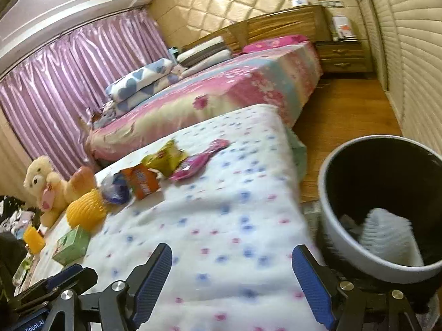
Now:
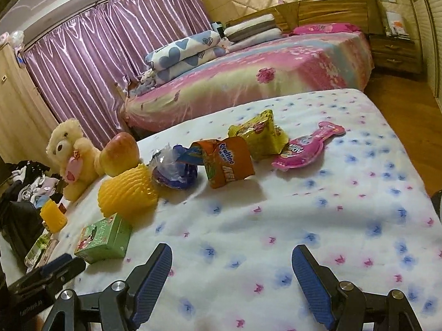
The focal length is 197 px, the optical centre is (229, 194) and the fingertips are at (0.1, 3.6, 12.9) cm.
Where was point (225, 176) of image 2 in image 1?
[142, 190]
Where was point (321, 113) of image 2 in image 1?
[220, 132]
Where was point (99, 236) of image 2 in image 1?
[68, 241]
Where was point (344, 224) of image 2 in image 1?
[204, 209]
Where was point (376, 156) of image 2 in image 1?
[246, 158]
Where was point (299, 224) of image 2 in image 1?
[177, 213]
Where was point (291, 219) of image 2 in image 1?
[172, 211]
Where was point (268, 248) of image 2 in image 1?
[160, 230]
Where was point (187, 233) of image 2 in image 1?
[120, 230]
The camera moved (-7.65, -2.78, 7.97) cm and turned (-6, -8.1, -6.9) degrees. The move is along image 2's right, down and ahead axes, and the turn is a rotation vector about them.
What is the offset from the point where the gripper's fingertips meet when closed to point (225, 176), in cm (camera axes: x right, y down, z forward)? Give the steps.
Match in image 1: (142, 190)
Lens distortion: too large to triangulate
Depth ≈ 19.0 cm
Right of the camera = (x - centre x) × depth / focal length = (225 - 229) × 19.0 / 197 = -0.4 cm
Down from the camera = (y - centre y) × depth / focal length = (176 - 194) × 19.0 / 197 = -1.7 cm
Offset = (right, down, depth) - fingertips = (-0.4, -1.7, 19.0) - (0.1, 3.6, 12.9) = (-0.5, -5.3, 6.1) cm
Between the fingers? no
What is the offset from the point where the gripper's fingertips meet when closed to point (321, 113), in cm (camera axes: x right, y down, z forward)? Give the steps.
Match in image 1: (220, 132)
Lens distortion: too large to triangulate
Depth ≈ 21.9 cm
Right of the camera ≈ 11.8 cm
Down from the camera ≈ -10.5 cm
Offset = (right, down, depth) - fingertips = (11.8, -10.5, 21.9) - (0.1, 3.6, 12.9) = (11.7, -14.1, 9.0) cm
Between the fingers? no
